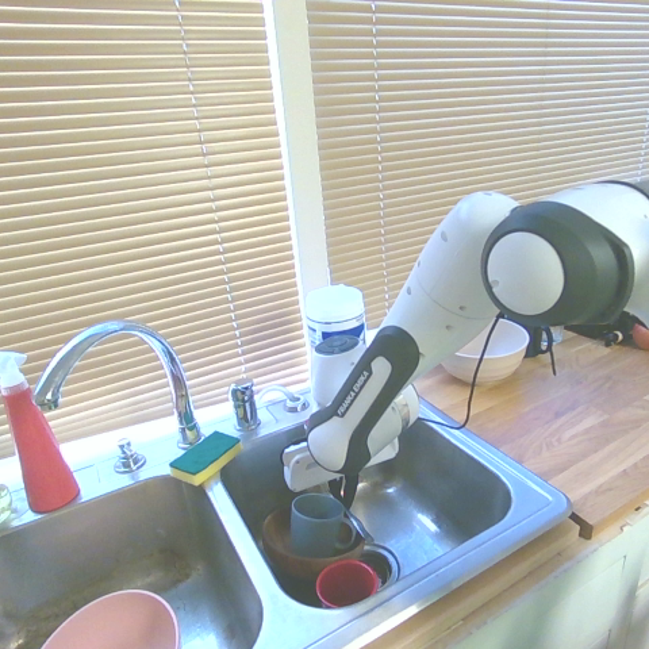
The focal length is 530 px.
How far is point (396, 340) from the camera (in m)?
0.592
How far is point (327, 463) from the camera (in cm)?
69.6
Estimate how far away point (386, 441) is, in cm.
72.2
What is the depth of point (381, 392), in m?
0.619
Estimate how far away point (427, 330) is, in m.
0.588
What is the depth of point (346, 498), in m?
0.934
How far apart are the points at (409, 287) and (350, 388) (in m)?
0.144
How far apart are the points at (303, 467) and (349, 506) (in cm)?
15.3
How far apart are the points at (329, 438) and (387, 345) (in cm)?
16.5
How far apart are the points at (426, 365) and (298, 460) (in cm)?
33.7
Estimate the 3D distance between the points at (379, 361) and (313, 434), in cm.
16.2
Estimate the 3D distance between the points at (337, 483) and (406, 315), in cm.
43.0
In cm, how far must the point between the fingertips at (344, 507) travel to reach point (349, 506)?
1.7
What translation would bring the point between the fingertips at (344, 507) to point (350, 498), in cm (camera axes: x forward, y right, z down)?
-2.0, 1.3, -2.4
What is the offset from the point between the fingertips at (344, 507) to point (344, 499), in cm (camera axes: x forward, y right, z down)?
-2.6, 0.1, -2.3
